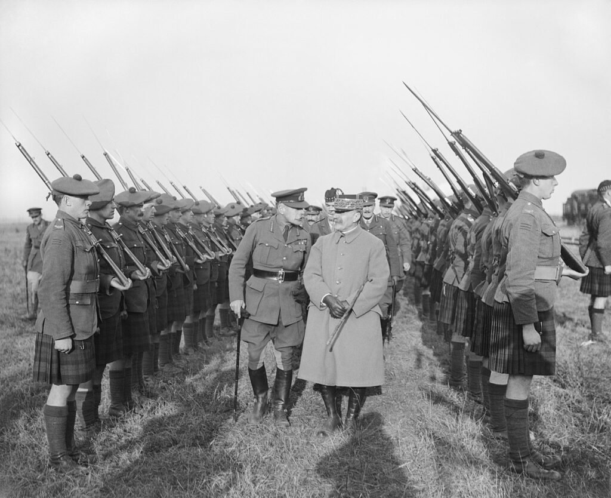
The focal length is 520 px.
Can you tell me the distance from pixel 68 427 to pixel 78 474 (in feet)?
1.22

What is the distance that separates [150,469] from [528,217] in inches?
136

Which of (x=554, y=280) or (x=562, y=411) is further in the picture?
(x=562, y=411)

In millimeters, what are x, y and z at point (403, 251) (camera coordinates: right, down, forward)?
(1808, 50, 9648)

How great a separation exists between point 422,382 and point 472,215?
2339 mm

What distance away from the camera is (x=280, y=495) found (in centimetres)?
365

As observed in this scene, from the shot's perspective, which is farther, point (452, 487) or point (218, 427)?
point (218, 427)

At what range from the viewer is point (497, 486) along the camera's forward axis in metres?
3.67

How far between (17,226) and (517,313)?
3852cm

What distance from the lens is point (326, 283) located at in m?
4.72

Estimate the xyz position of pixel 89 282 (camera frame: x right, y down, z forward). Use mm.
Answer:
(-1688, 259, 4074)

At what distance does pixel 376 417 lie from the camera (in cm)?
511

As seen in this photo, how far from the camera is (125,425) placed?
487cm

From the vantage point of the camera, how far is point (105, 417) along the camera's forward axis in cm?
509

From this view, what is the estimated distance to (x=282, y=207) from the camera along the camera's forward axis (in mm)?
5246

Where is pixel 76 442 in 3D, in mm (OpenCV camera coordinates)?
(-1976, 1663, 4484)

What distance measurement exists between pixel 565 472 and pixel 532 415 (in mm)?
1146

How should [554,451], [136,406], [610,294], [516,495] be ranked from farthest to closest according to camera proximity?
[610,294] → [136,406] → [554,451] → [516,495]

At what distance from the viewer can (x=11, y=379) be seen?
6.12m

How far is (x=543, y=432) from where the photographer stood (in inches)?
185

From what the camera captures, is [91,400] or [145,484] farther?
[91,400]

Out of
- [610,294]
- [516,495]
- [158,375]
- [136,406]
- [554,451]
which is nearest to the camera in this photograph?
[516,495]

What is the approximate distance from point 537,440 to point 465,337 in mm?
2101
